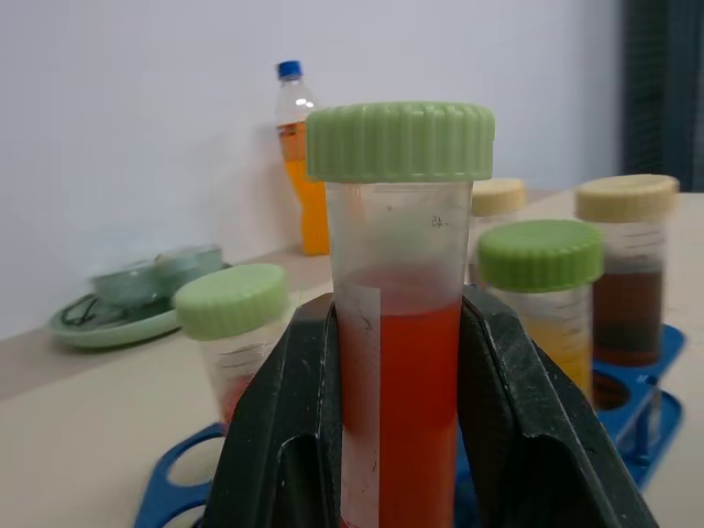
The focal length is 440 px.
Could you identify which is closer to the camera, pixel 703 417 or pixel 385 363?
pixel 385 363

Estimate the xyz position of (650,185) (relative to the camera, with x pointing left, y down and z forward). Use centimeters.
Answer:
(-11.7, -3.2, 16.8)

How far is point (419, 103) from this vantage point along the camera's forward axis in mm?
65

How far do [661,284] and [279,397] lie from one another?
181 millimetres

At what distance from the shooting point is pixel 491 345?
0.070 metres

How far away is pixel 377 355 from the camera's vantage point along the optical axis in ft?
0.253

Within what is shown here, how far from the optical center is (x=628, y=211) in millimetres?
166

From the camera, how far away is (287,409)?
0.061 m

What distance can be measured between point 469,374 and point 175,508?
13.4 centimetres

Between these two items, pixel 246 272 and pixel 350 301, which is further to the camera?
pixel 246 272

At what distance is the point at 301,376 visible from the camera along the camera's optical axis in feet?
0.218

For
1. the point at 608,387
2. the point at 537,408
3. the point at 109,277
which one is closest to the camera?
the point at 537,408

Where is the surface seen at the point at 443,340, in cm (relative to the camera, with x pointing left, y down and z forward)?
(-1.6, 1.3, 7.8)

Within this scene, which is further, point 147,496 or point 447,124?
point 147,496

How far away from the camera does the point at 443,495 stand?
0.295 ft

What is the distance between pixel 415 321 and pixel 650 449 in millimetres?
176

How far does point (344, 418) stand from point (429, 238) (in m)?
0.040

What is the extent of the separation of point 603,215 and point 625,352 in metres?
0.060

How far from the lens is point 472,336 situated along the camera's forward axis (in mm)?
75

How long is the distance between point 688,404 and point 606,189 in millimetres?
126

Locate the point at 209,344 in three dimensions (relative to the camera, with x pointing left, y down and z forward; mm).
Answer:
(47, 26, 141)

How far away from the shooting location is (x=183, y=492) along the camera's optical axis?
0.163m

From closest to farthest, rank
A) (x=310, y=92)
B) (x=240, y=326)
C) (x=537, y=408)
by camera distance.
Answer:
(x=537, y=408) → (x=240, y=326) → (x=310, y=92)
